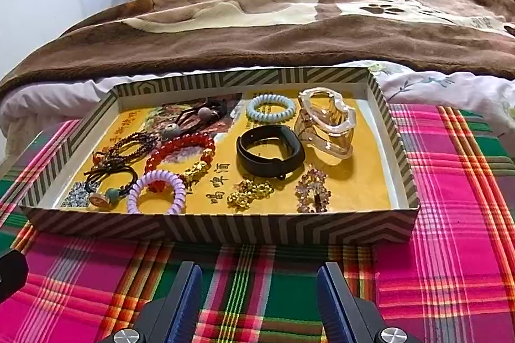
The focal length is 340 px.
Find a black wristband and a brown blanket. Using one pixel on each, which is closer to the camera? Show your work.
Black wristband: pixel (257, 166), depth: about 27.9 cm
Brown blanket: pixel (453, 19), depth: about 82.4 cm
Depths: 27.9 < 82.4
Answer: black wristband
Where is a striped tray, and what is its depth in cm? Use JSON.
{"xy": [374, 226], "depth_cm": 21.2}
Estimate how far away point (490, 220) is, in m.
0.225
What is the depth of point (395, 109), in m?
0.355
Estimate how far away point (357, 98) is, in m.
0.377
